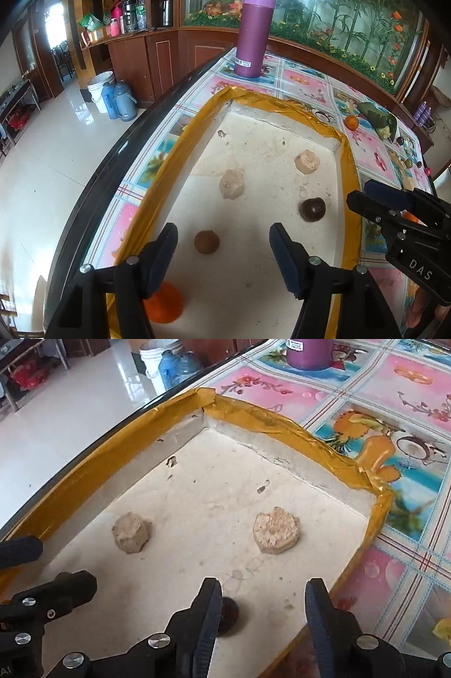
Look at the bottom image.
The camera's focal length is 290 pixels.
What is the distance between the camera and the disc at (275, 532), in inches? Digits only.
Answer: 7.1
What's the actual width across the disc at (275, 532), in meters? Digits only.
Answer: 0.031
